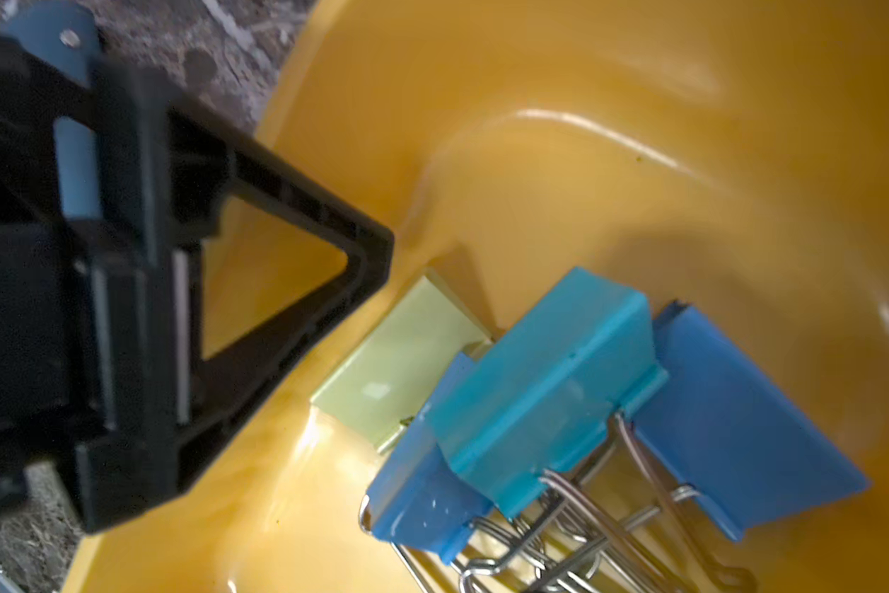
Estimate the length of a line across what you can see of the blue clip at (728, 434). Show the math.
True size ≈ 3.0 cm
Edge pixels: (681, 481), (776, 387)
Apparent size = √((776 - 681)² + (481 - 387)²) = 134 px
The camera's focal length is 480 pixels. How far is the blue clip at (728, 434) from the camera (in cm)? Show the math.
Distance = focal length · true size / apparent size = 480 · 3.0 / 134 = 10.7 cm
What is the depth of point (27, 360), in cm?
6.9
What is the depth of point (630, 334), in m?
0.10
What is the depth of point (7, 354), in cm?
6.7
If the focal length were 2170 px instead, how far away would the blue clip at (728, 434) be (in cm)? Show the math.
Distance = focal length · true size / apparent size = 2170 · 3.0 / 134 = 48.6 cm
